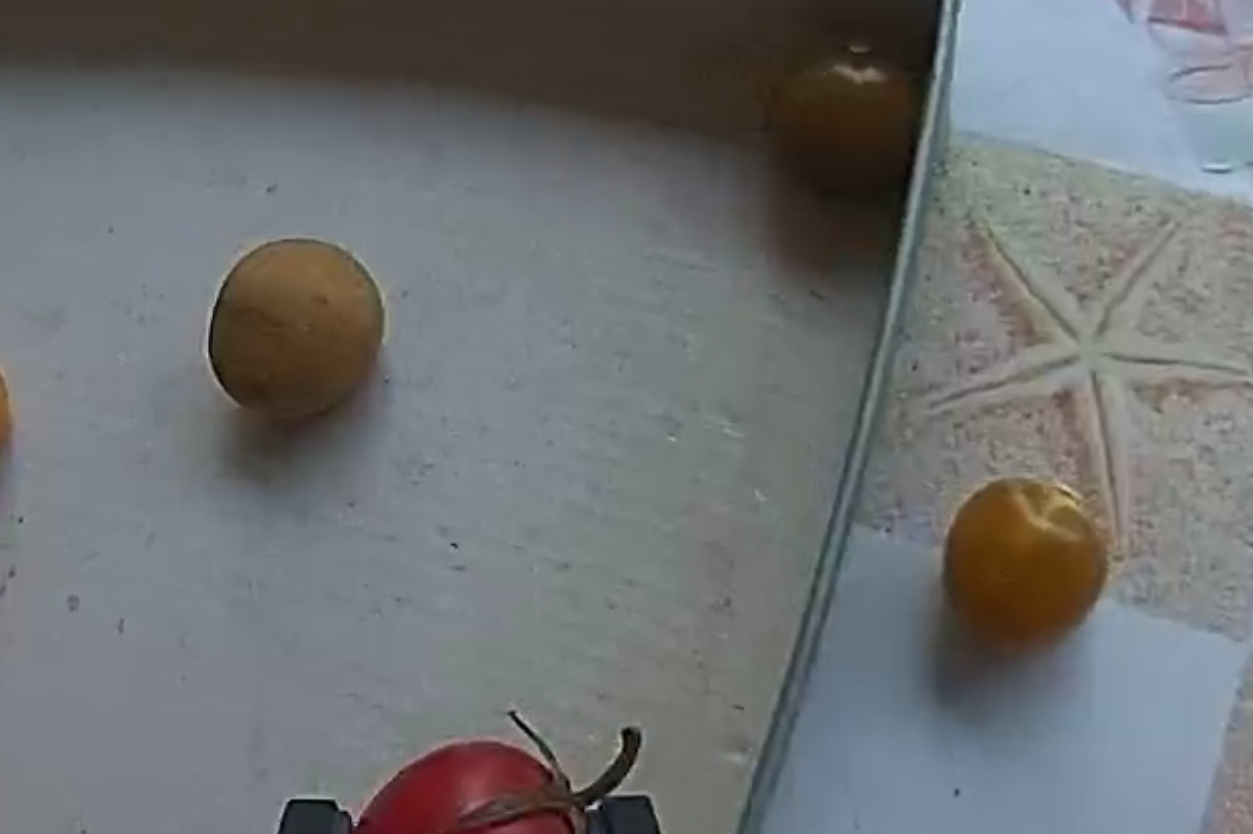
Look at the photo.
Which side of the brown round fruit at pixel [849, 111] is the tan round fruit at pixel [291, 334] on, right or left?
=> Left
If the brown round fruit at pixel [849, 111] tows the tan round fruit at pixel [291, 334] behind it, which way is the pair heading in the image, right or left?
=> Right
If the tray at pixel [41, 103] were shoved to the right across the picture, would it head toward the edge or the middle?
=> The middle
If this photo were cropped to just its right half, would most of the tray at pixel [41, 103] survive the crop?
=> No
